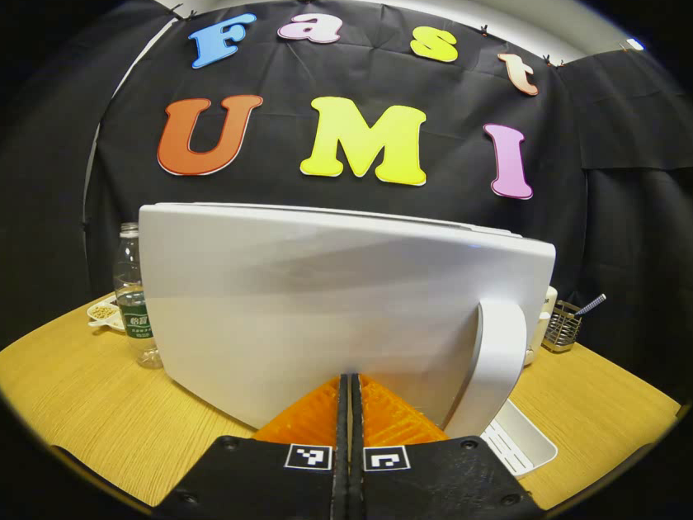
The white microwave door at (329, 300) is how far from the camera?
From the viewpoint of this photo, the white microwave door at (329, 300) is 5.3 in away.
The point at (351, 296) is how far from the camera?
From the viewpoint of this photo, the point at (351, 296) is 5.2 in away.
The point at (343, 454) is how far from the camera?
From the viewpoint of this photo, the point at (343, 454) is 2.6 in away.
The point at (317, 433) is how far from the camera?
From the viewpoint of this photo, the point at (317, 433) is 3.2 in away.
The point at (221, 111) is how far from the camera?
From the viewpoint of this photo, the point at (221, 111) is 22.6 in away.
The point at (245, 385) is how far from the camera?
From the viewpoint of this photo, the point at (245, 385) is 6.9 in away.
